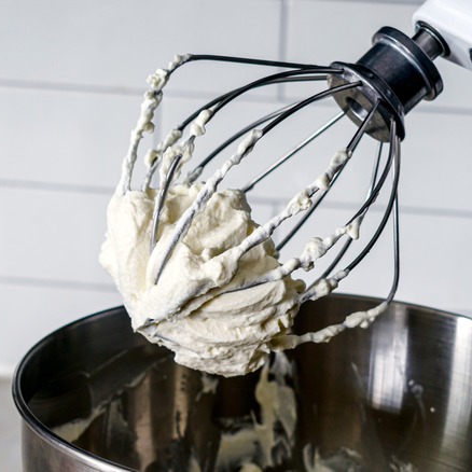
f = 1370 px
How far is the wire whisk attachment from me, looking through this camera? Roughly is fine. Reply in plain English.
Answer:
From the viewpoint of this photo, the wire whisk attachment is 51 cm away.
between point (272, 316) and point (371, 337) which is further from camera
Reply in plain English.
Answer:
Of point (272, 316) and point (371, 337), the one sitting further away is point (371, 337).
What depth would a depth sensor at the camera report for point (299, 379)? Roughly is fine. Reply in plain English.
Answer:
Point (299, 379) sits 65 cm from the camera.
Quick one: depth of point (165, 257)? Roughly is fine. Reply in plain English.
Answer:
Measured from the camera, point (165, 257) is 48 cm away.
